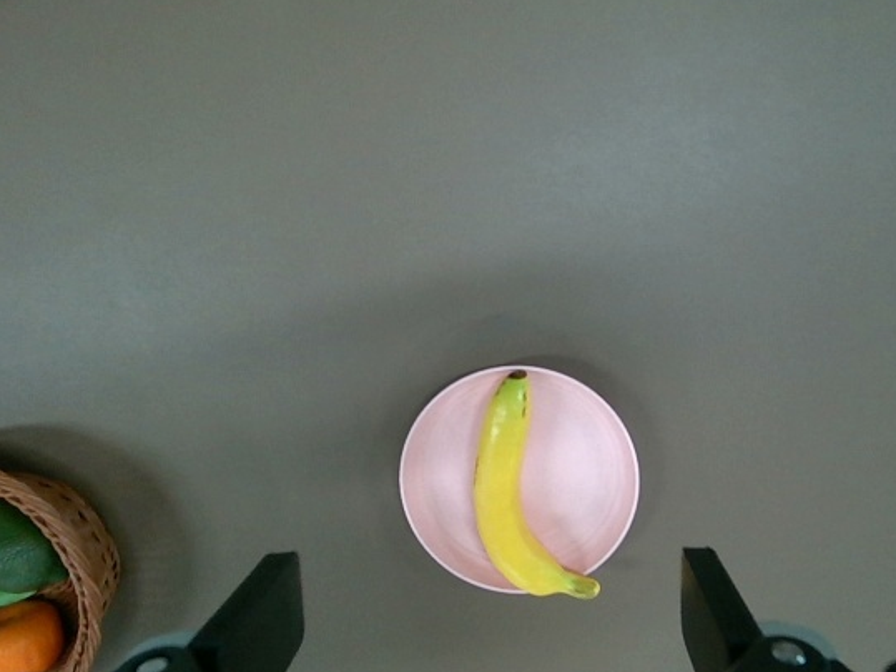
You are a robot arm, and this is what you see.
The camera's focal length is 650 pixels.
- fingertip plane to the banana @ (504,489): 13.5 inches.
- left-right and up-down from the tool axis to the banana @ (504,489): Left by 0.4 inches, then down by 4.4 inches.
